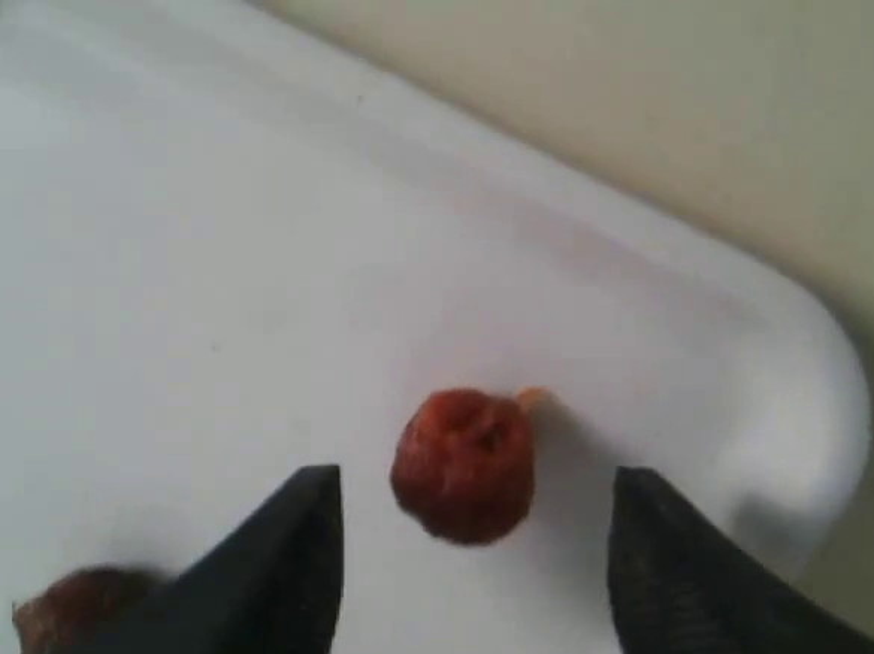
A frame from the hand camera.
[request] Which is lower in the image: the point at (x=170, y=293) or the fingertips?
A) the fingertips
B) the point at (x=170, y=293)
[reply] A) the fingertips
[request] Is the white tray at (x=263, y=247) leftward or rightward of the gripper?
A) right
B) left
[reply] B) left
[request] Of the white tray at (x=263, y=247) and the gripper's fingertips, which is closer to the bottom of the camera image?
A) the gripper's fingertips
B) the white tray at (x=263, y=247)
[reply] A) the gripper's fingertips
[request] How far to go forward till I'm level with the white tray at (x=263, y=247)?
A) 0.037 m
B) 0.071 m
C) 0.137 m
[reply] A) 0.037 m
